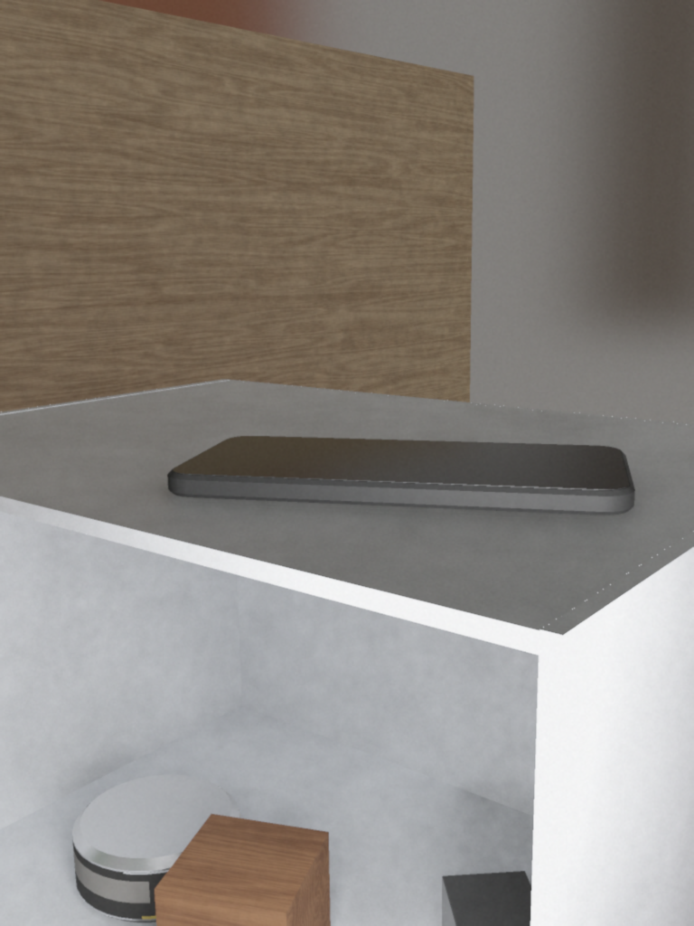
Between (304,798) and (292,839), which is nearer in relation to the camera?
(292,839)

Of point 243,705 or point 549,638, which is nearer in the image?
point 549,638

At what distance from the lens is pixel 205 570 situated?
2.153 ft

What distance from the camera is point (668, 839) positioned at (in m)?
0.286

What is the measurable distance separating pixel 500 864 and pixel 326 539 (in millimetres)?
309

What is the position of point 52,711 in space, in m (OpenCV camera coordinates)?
(-0.172, 0.145, 0.572)

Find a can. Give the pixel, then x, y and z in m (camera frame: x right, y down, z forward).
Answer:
(140, 839), at (-0.102, 0.186, 0.482)

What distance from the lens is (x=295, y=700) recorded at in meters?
0.666

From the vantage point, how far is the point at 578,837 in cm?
23.2

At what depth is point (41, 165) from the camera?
3645mm

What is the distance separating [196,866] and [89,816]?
0.106m

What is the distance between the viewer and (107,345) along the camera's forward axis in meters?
3.959

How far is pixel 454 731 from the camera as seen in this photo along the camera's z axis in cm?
58.4

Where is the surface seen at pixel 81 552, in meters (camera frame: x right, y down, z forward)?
(-0.156, 0.053, 0.574)

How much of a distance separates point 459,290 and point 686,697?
17.870 ft

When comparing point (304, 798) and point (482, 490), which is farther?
point (304, 798)

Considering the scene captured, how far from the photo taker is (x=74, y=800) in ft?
1.907

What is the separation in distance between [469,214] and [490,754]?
528.2 cm
